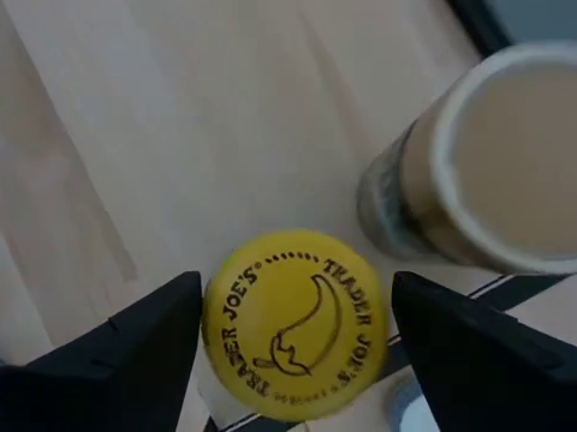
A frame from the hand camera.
how far is the yellow-lidded jar @ x=293, y=324 off the gripper centerline, left or right? left by 0.3 cm
How far is the tan-lidded jar @ x=522, y=149 from my fingertips? 6.8 cm
